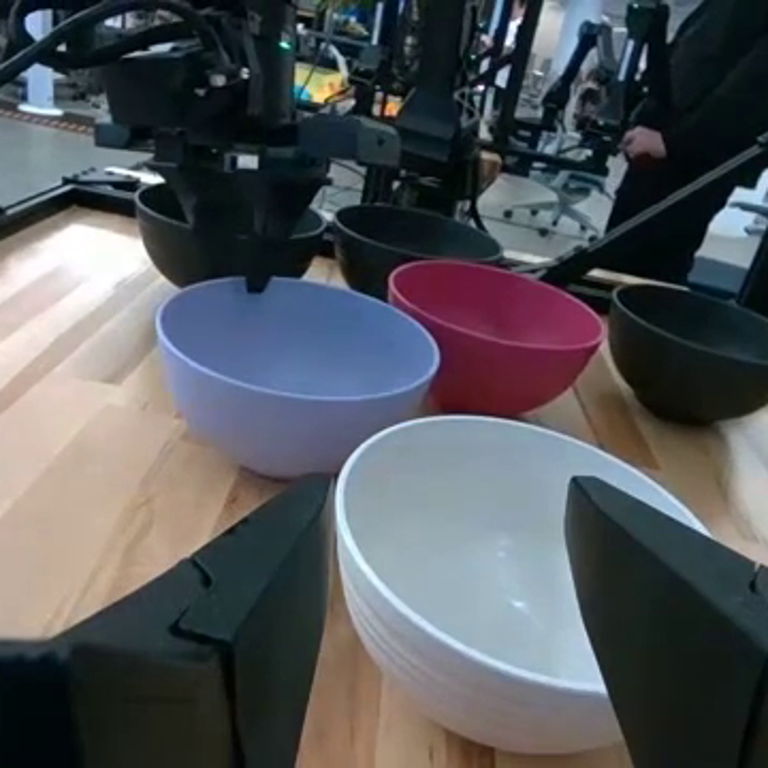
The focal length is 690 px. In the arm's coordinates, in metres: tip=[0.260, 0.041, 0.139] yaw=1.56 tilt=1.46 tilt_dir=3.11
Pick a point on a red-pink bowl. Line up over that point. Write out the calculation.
Red-pink bowl: pixel (506, 363)
Spot straight below the gripper: below the picture
Gap right in the picture: about 0.075 m
Gap up in the picture: about 0.301 m
Picture right, in the arm's axes = (cos(yaw), sin(yaw)) = (cos(1.56), sin(1.56)) = (0.011, 1.000)
Picture up, in the arm's axes = (-sin(yaw), cos(yaw)) = (-1.000, 0.011)
Move = gap right * picture right + gap up * picture up = 0.075 * (0.011, 1.000) + 0.301 * (-1.000, 0.011) = (-0.300, 0.078) m
Target = tip + move = (0.260, 0.041) + (-0.300, 0.078) = (-0.040, 0.119) m
Distance to move = sqrt((-0.300)^2 + 0.078^2) = 0.310 m
Lined up to begin with (within 0.02 m)? 0.310 >= 0.02, so no
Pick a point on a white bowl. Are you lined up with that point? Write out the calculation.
White bowl: pixel (449, 500)
Spot straight below the gripper: below the picture
Gap right in the picture: about 0.036 m
Gap up in the picture: about 0.179 m
Picture right, in the arm's axes = (cos(yaw), sin(yaw)) = (cos(1.56), sin(1.56)) = (0.011, 1.000)
Picture up, in the arm's axes = (-sin(yaw), cos(yaw)) = (-1.000, 0.011)
Move = gap right * picture right + gap up * picture up = 0.036 * (0.011, 1.000) + 0.179 * (-1.000, 0.011) = (-0.179, 0.038) m
Target = tip + move = (0.260, 0.041) + (-0.179, 0.038) = (0.081, 0.079) m
Distance to move = sqrt((-0.179)^2 + 0.038^2) = 0.183 m
Lined up (within 0.02 m)? 0.183 >= 0.02, so no
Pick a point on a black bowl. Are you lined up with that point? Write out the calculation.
Black bowl: pixel (709, 361)
Spot straight below the gripper: below the picture
Gap right in the picture: about 0.223 m
Gap up in the picture: about 0.345 m
Picture right, in the arm's axes = (cos(yaw), sin(yaw)) = (cos(1.56), sin(1.56)) = (0.011, 1.000)
Picture up, in the arm's axes = (-sin(yaw), cos(yaw)) = (-1.000, 0.011)
Move = gap right * picture right + gap up * picture up = 0.223 * (0.011, 1.000) + 0.345 * (-1.000, 0.011) = (-0.343, 0.227) m
Target = tip + move = (0.260, 0.041) + (-0.343, 0.227) = (-0.083, 0.268) m
Distance to move = sqrt((-0.343)^2 + 0.227^2) = 0.411 m
Lined up (within 0.02 m)? 0.411 >= 0.02, so no
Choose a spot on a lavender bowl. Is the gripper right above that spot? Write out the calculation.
Lavender bowl: pixel (301, 363)
Spot straight below the gripper: below the picture
Gap right in the picture: about -0.051 m
Gap up in the picture: about 0.319 m
Picture right, in the arm's axes = (cos(yaw), sin(yaw)) = (cos(1.56), sin(1.56)) = (0.011, 1.000)
Picture up, in the arm's axes = (-sin(yaw), cos(yaw)) = (-1.000, 0.011)
Move = gap right * picture right + gap up * picture up = -0.051 * (0.011, 1.000) + 0.319 * (-1.000, 0.011) = (-0.320, -0.047) m
Target = tip + move = (0.260, 0.041) + (-0.320, -0.047) = (-0.060, -0.006) m
Distance to move = sqrt((-0.320)^2 + (-0.047)^2) = 0.323 m
Lined up (within 0.02 m)? 0.323 >= 0.02, so no
